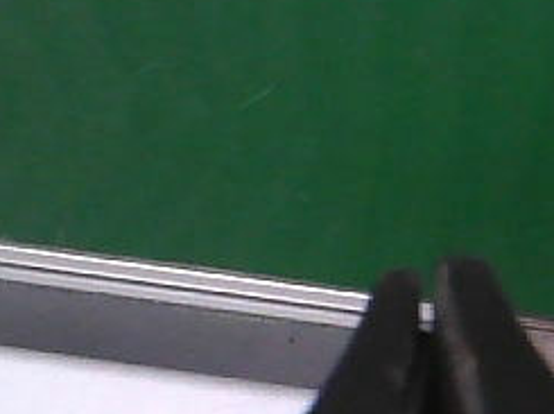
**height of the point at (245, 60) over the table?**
6.7cm

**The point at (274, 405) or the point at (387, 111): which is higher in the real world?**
the point at (387, 111)

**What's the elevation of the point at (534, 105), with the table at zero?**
6.6cm

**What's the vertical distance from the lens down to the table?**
34.6cm

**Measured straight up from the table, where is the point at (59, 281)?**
5.9cm

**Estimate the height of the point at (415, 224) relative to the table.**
6.6cm

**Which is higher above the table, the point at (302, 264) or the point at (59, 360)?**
the point at (302, 264)

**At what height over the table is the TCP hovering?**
23.5cm

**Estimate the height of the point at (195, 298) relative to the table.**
6.0cm

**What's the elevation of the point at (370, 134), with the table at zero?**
6.6cm

